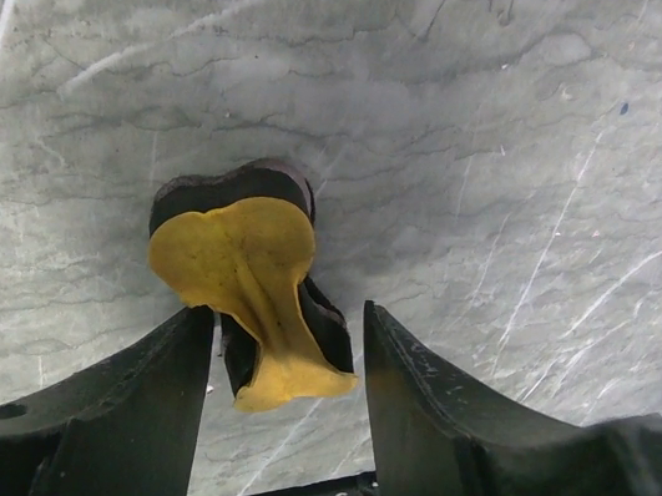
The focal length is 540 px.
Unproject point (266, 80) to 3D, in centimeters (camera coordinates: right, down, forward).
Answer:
(-1.4, -3.6, 11.6)

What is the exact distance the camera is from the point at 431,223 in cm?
16.0

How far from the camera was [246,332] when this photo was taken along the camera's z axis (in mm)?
140

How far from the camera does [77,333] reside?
14.0 cm

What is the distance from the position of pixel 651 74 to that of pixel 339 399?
0.144m

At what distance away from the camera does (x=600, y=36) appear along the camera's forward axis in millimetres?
140

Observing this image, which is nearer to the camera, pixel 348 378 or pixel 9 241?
pixel 9 241

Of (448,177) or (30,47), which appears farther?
(448,177)

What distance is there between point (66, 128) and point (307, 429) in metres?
0.142

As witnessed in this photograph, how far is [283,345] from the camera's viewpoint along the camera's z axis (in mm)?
136

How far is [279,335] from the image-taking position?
134 mm

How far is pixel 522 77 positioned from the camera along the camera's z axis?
13.9 centimetres

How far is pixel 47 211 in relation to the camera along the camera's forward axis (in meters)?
0.117

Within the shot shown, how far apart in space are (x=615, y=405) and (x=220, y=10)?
28.6 cm

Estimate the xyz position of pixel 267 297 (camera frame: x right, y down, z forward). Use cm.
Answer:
(-1.5, 1.2, 12.8)

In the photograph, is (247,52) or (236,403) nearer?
(247,52)

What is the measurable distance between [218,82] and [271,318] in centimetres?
5.6

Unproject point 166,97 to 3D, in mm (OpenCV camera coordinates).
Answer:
(-34, -31, 111)

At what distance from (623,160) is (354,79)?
100mm

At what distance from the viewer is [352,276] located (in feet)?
0.532

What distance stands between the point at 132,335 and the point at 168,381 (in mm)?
52

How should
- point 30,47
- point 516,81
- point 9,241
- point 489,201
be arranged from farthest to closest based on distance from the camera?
point 489,201, point 516,81, point 9,241, point 30,47

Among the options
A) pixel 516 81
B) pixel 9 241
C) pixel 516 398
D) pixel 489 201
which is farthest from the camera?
pixel 516 398
